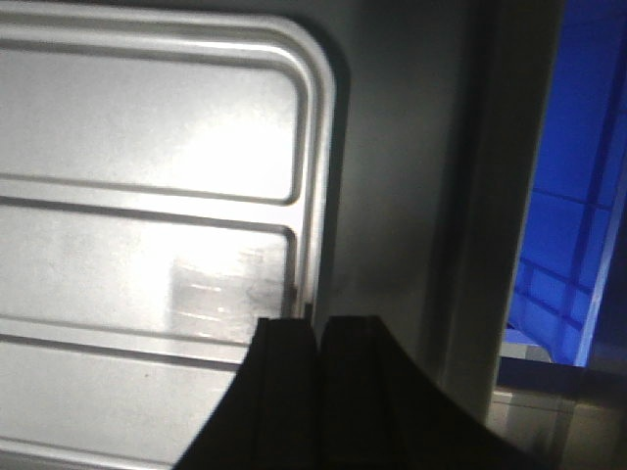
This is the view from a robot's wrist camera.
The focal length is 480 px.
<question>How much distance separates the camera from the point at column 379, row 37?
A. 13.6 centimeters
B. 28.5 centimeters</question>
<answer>A. 13.6 centimeters</answer>
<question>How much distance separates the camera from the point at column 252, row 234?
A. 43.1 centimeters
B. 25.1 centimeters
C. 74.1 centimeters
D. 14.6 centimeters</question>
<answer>D. 14.6 centimeters</answer>
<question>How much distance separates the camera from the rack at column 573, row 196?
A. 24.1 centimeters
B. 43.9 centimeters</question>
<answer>B. 43.9 centimeters</answer>
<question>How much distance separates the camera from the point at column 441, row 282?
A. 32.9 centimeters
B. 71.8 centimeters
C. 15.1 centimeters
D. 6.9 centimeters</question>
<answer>C. 15.1 centimeters</answer>
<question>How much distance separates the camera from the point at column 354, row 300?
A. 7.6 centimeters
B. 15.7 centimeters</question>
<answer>B. 15.7 centimeters</answer>
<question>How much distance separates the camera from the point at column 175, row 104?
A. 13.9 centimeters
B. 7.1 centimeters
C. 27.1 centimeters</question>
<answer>A. 13.9 centimeters</answer>
